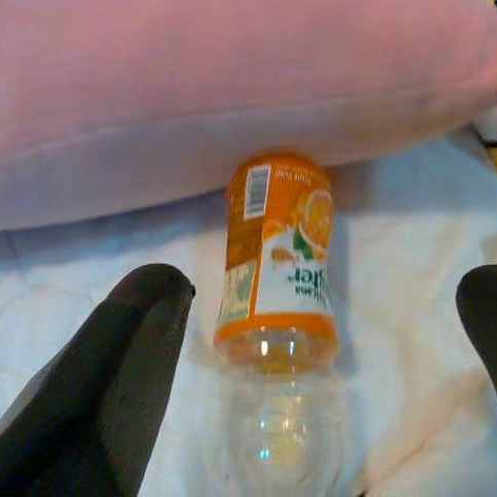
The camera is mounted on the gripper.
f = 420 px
Question: Identify the one closer to the camera: the orange label or the bottle.
Answer: bottle

Question: Give me the width of the orange label, please. (in inches) Number only.
Answer: 1.8

